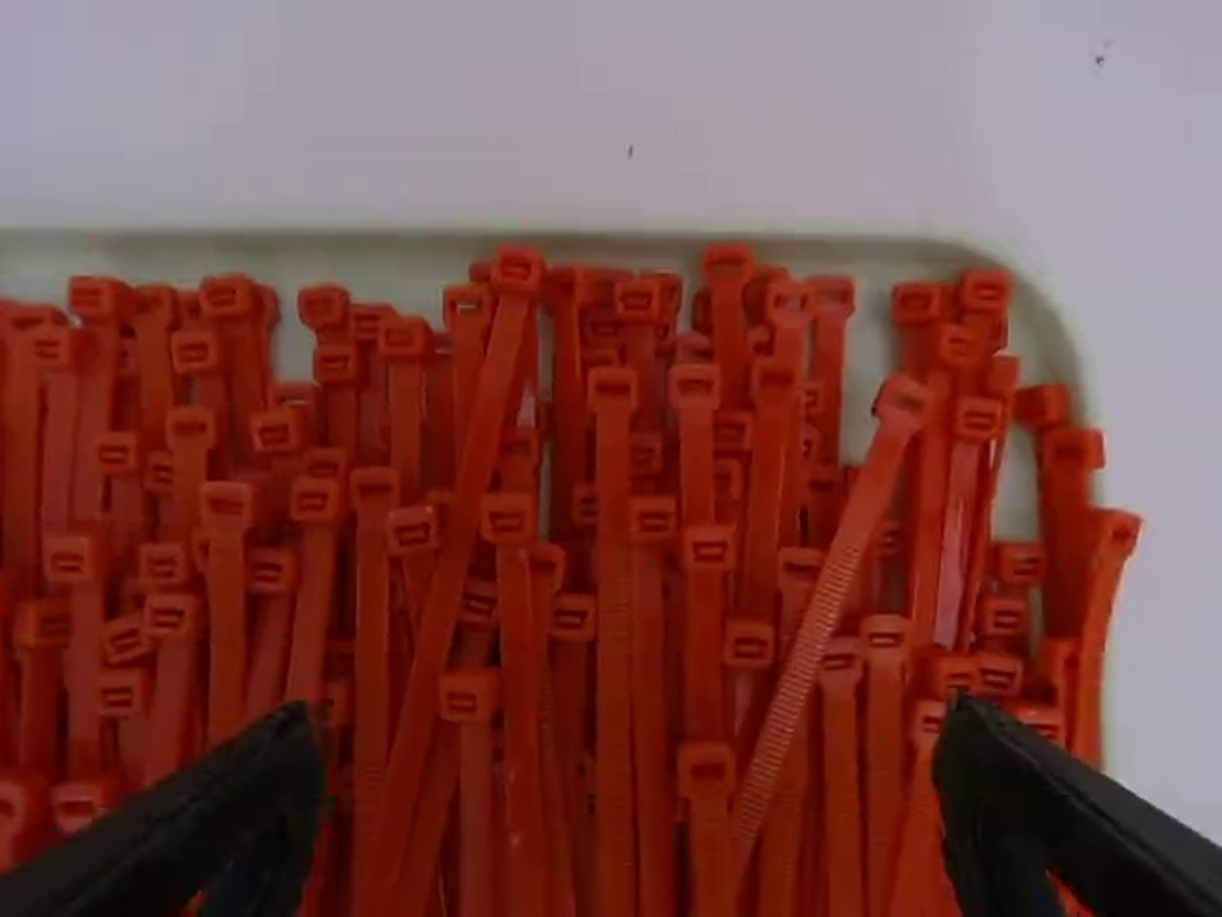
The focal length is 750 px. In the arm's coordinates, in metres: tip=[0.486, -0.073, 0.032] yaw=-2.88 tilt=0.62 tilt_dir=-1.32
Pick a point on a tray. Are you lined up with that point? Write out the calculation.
Tray: at (382, 245)
Where the gripper would land, going straight down: (630, 695)
Error right in the image ≈ -0.049 m
Error up in the image ≈ 0.087 m
Image right, in the arm's axes = (cos(yaw), sin(yaw)) = (cos(-2.88), sin(-2.88)) = (-0.966, -0.259)
Image up, in the arm's axes = (-sin(yaw), cos(yaw)) = (0.259, -0.966)
Move = error right × image right + error up × image up = -0.049 × (-0.966, -0.259) + 0.087 × (0.259, -0.966) = (0.070, -0.071) m
Goal = tip + move = (0.486, -0.073) + (0.070, -0.071) = (0.556, -0.144) m
Length of the move = √(0.070² + (-0.071)²) = 0.100 m
Lined up (within 0.02 m)? 0.100 ≥ 0.02, so no
